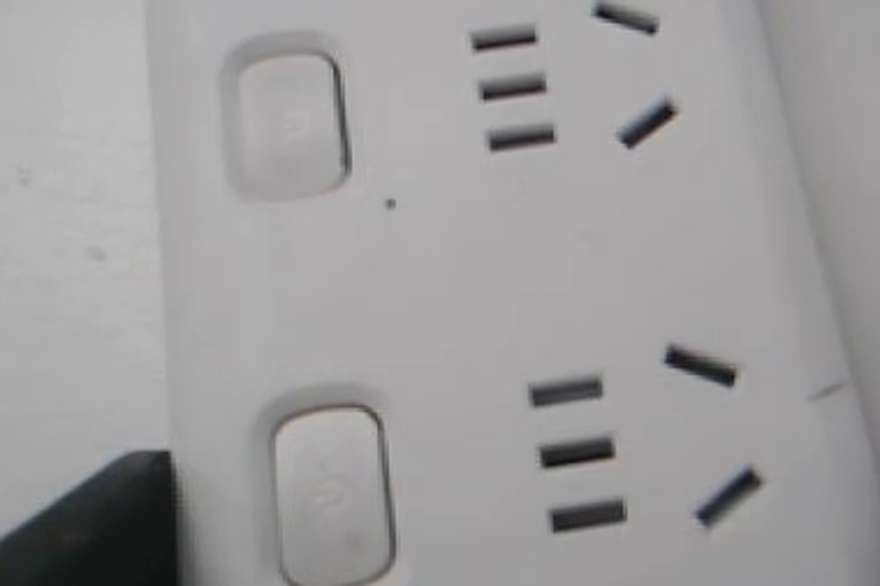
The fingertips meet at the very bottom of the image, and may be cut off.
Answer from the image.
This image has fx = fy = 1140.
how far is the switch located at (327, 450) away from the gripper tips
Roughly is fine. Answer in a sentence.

The straight-line distance between the gripper tips and the switch located at (327, 450) is 0.03 m.

